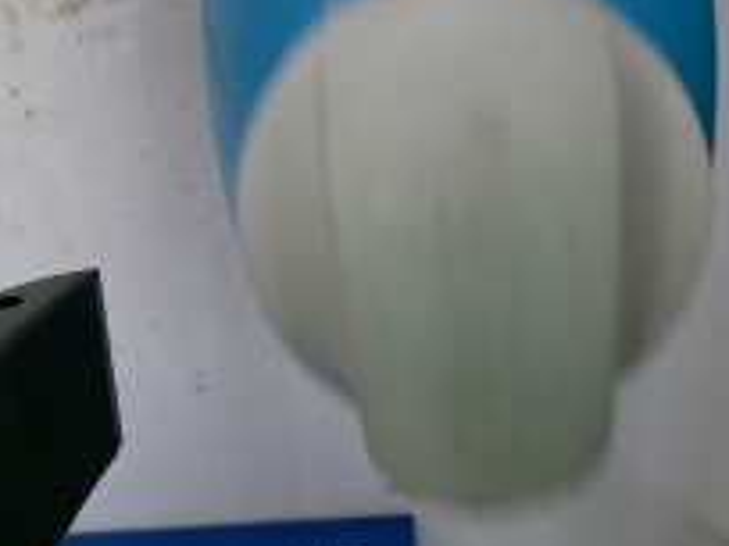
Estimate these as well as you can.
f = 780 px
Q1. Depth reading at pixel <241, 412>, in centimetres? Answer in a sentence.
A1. The depth at pixel <241, 412> is 30.8 cm.

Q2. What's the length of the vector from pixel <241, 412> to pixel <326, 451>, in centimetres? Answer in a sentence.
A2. A string stretched from pixel <241, 412> to pixel <326, 451> would measure 3.7 cm.

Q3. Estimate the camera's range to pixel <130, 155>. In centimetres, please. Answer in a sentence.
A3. Looking through the camera, pixel <130, 155> is about 28.0 cm away.

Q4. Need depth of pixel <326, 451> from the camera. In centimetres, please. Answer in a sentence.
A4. Pixel <326, 451> is at a depth of 31.1 cm.

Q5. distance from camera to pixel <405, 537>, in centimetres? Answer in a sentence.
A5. From the viewpoint of this photo, pixel <405, 537> is 30.3 cm away.

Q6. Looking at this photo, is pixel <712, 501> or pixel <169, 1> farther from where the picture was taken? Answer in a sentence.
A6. Ranking pixel <712, 501> and pixel <169, 1> by depth, the farther comes out as pixel <712, 501>.

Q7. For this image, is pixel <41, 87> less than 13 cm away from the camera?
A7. no

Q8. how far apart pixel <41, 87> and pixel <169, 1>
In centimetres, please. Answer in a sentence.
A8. Pixel <41, 87> and pixel <169, 1> sit about 5.5 cm from each other.

